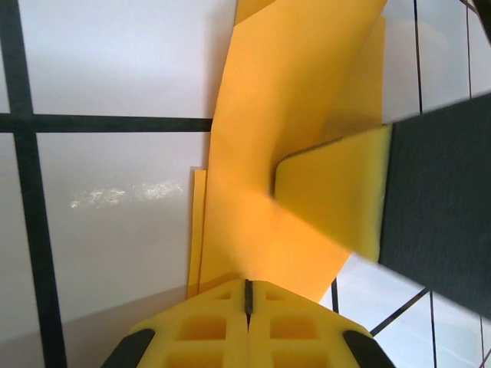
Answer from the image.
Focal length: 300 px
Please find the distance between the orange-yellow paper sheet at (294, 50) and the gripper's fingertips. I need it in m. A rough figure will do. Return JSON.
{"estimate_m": 0.08}

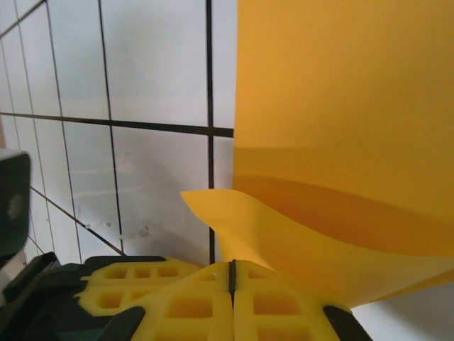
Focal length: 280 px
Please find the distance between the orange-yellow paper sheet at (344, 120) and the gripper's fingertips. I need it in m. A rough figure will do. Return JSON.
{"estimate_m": 0.06}

